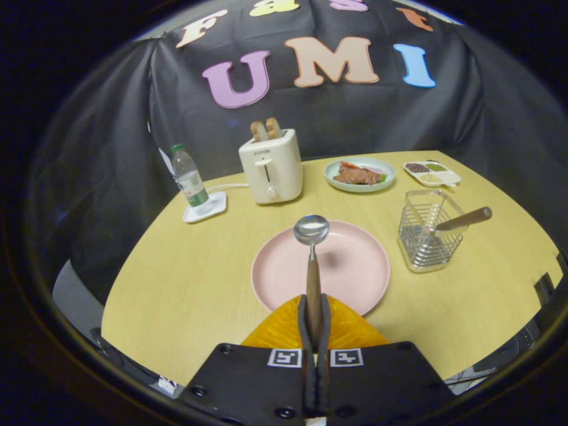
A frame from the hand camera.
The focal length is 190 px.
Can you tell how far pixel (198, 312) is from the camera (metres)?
~0.267 m

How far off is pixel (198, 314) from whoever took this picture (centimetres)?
~26.3 cm

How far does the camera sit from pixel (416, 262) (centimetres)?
~22.7 cm

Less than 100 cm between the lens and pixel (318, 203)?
yes

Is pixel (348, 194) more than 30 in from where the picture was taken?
no

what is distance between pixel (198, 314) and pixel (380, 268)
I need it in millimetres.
~312 mm

